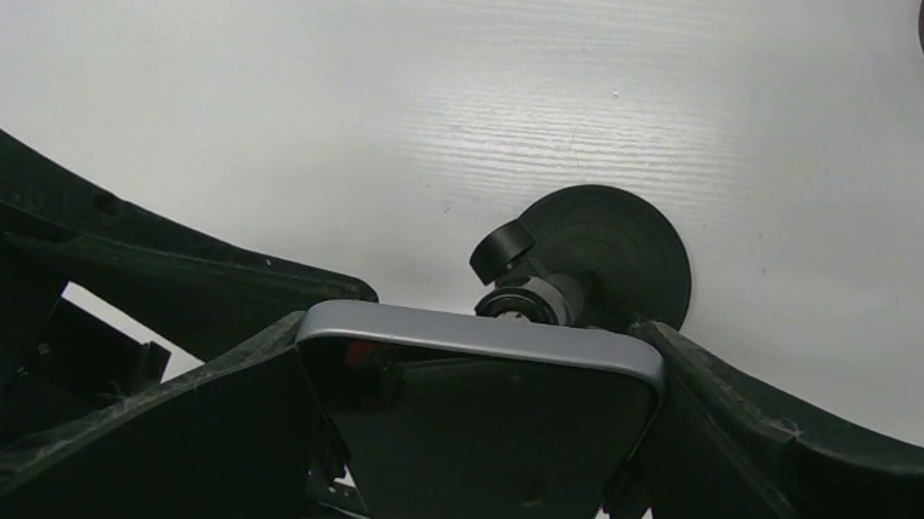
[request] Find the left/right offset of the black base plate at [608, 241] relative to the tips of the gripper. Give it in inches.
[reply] right: 2.8 inches
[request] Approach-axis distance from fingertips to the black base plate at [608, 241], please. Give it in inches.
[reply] around 5.9 inches
